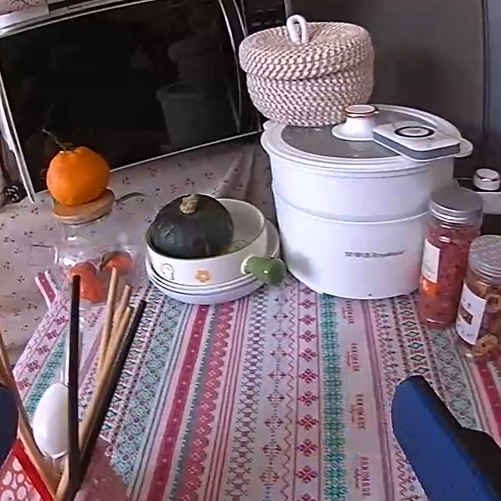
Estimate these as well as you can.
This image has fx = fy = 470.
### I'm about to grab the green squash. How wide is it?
approx. 101mm

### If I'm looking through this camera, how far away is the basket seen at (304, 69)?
approx. 472mm

